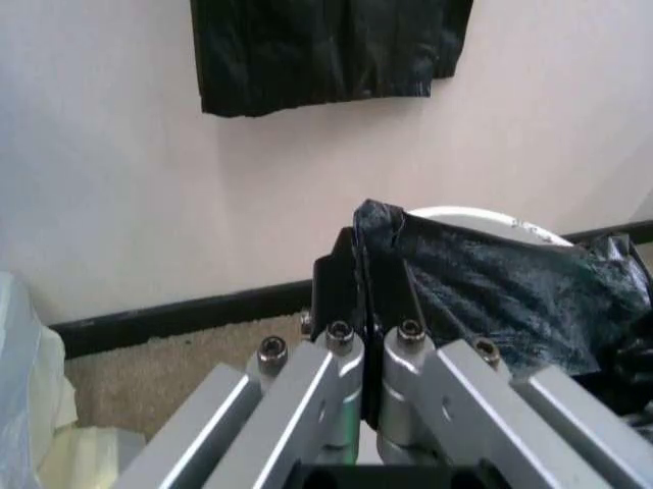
(1) Calculate the distance from the spot at pixel x=325, y=158 to the spot at pixel x=117, y=408. (Unit: millimetres) No need to be exact.
Solution: 406 mm.
(2) Depth reading at the spot at pixel x=242, y=73 in millimetres? No need to be exact.
Solution: 326 mm.
(3) What's the distance from my viewpoint to the spot at pixel x=269, y=326 in millimetres? No need to be exact.
Solution: 581 mm.
(4) Does the gap between the lens and the spot at pixel x=456, y=93 exceed 300 mm? (Y/N)
Solution: Y.
(5) Camera distance of the spot at pixel x=207, y=220 in millimetres? No need to be exact.
Solution: 488 mm.
(6) Let me know the depth of the spot at pixel x=567, y=48. (Unit: millimetres) No need to be exact.
Solution: 537 mm.
(7) Report the depth value at the spot at pixel x=117, y=408. (Unit: millimetres) No need to be exact.
Solution: 468 mm.
